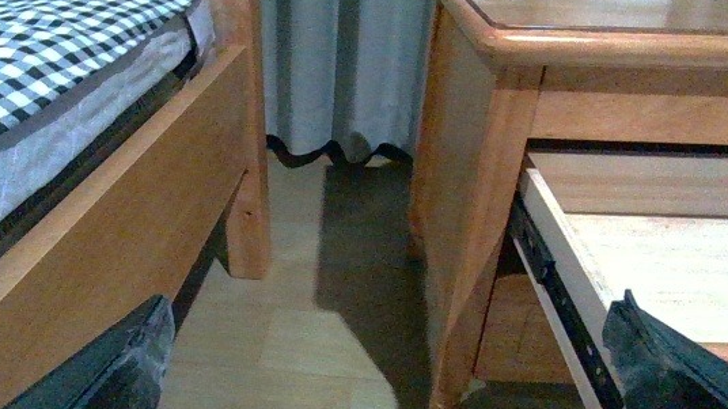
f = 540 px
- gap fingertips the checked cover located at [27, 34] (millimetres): 354
